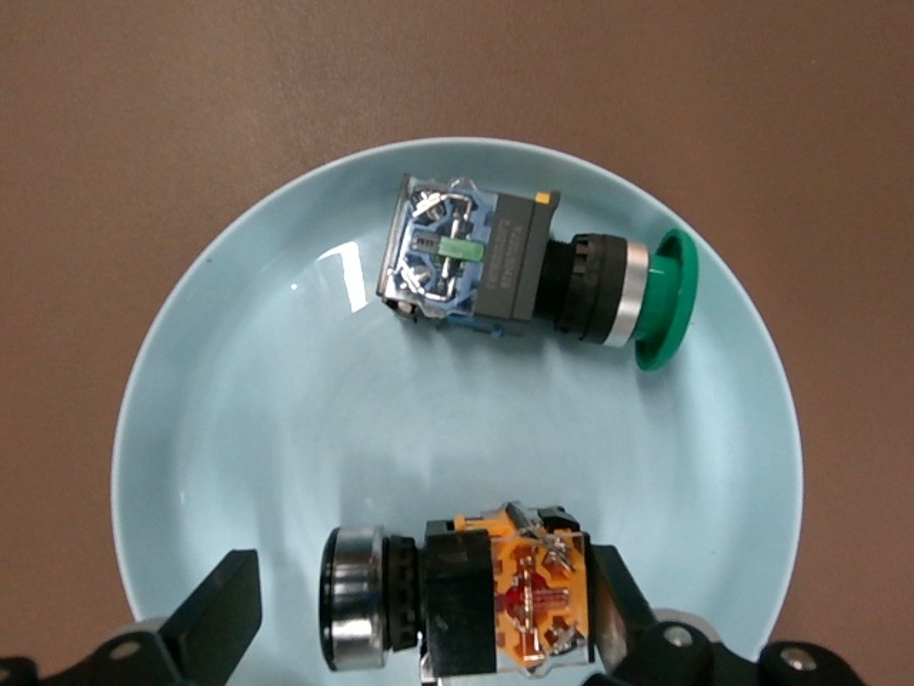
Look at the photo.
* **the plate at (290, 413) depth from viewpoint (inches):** 6
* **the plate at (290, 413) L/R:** left
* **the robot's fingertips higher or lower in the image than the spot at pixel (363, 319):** lower
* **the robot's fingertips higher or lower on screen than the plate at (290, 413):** lower
